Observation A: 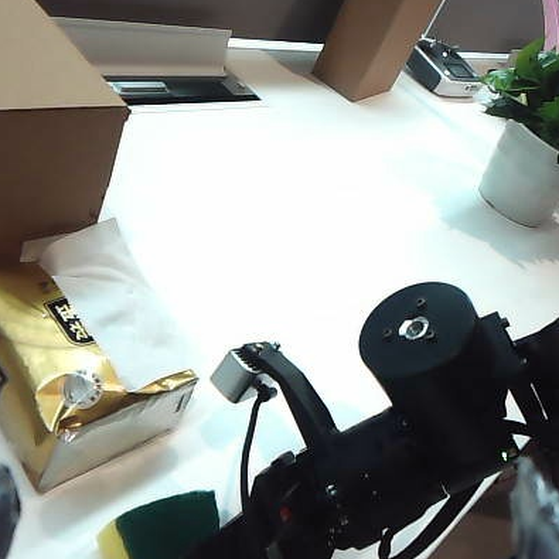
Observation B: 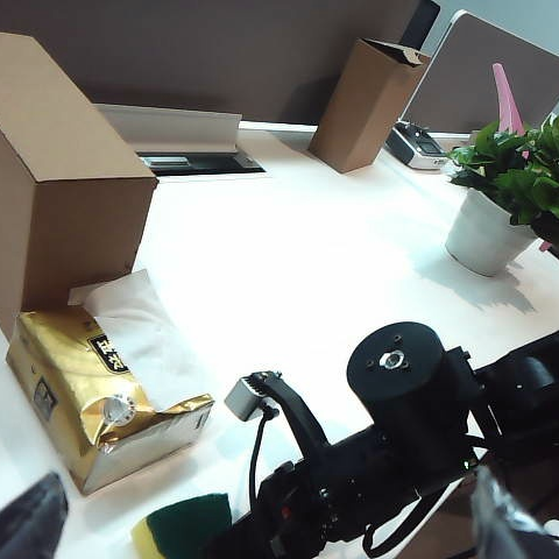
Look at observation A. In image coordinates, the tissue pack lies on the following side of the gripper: left.
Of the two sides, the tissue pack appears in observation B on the left.
